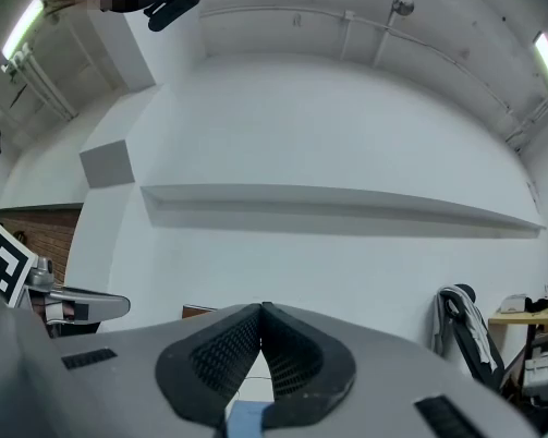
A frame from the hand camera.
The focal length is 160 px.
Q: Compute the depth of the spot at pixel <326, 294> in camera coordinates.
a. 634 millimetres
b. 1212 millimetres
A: a
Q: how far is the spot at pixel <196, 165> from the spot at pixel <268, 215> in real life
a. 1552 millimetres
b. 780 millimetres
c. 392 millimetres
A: c
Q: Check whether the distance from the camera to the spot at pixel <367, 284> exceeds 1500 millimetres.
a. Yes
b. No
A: b
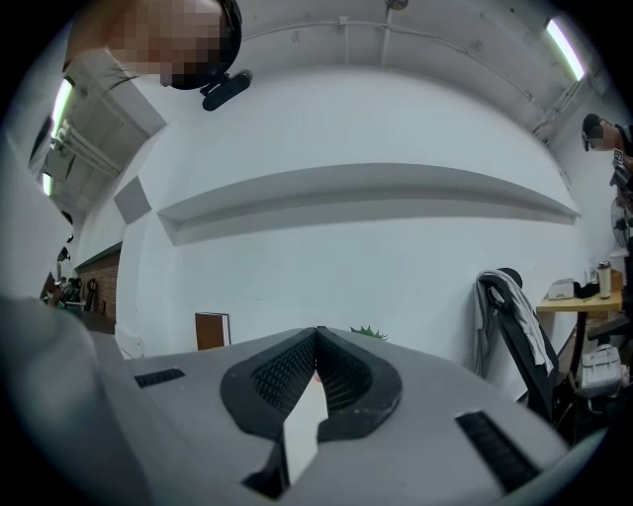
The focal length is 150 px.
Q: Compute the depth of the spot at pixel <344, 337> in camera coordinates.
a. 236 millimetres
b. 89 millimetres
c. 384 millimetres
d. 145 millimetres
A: b
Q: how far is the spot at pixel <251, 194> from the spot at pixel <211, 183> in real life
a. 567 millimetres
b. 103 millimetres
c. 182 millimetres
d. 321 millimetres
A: c
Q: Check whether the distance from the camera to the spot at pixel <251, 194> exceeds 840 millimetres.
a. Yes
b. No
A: b
